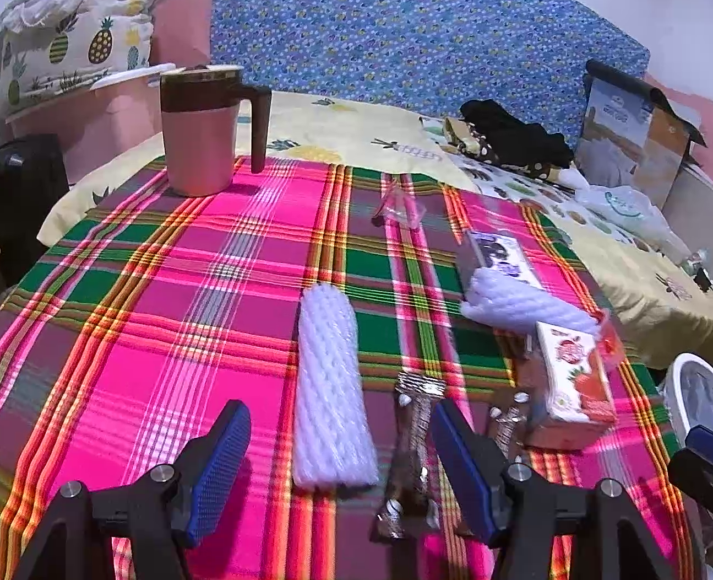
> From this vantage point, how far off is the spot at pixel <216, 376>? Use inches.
6.7 inches
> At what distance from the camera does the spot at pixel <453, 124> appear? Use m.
1.087 meters
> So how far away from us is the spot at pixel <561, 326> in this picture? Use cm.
19.9 centimeters
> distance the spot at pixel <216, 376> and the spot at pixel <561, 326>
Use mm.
219 millimeters
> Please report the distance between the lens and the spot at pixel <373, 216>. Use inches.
13.4 inches
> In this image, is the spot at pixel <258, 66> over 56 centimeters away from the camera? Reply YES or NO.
YES
